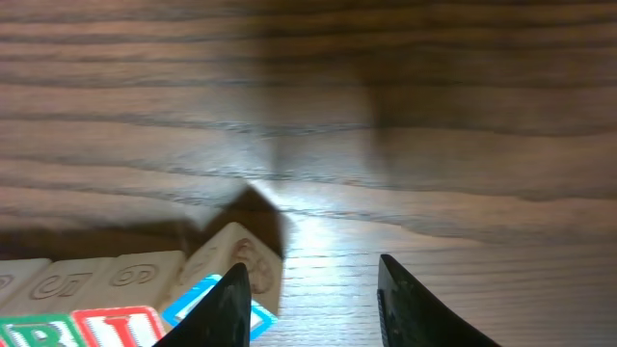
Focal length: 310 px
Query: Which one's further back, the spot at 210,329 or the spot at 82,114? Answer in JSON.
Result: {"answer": "spot at 82,114"}
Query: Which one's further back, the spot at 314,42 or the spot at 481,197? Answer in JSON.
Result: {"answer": "spot at 481,197"}
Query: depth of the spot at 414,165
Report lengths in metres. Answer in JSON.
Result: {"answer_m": 0.116}
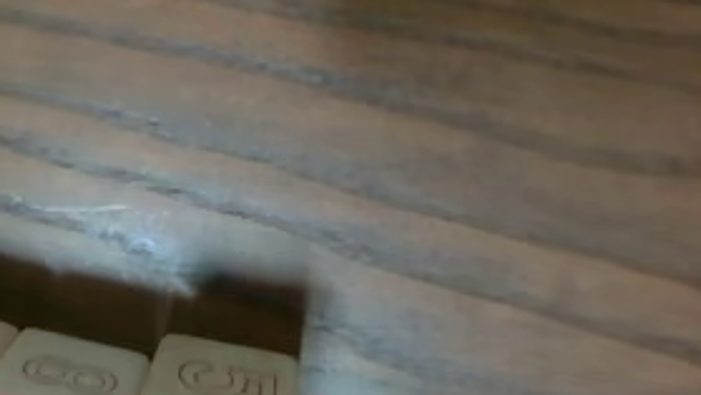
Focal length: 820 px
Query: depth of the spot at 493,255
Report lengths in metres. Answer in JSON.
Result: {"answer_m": 0.172}
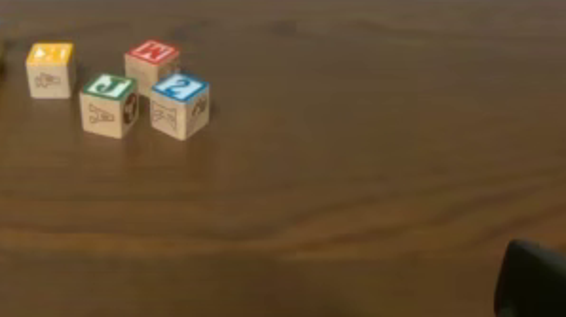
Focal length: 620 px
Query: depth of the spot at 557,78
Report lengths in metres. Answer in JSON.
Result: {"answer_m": 0.514}
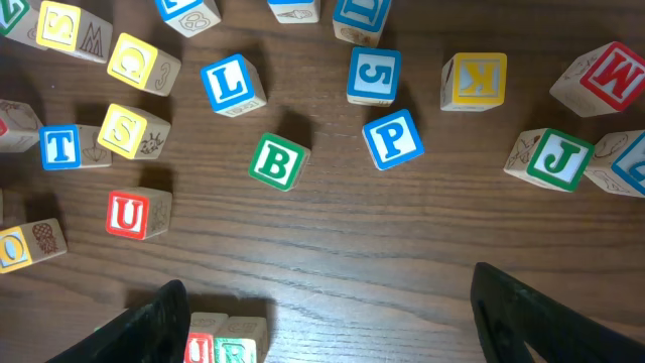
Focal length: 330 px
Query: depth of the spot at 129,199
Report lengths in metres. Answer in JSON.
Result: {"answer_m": 0.224}
